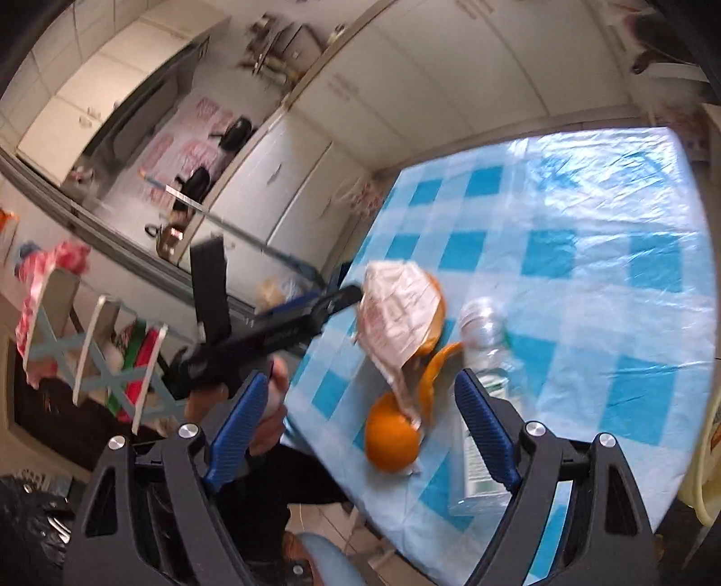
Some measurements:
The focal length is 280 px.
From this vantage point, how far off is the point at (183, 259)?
Approximately 101.0 centimeters

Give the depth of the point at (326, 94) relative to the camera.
Approximately 105.4 centimeters

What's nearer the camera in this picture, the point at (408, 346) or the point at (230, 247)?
The point at (408, 346)

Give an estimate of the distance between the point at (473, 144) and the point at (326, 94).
Approximately 73.4 centimeters

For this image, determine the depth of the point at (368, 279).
Approximately 27.1 centimeters

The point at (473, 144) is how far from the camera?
Approximately 102.0 centimeters

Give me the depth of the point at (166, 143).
Approximately 122.3 centimeters

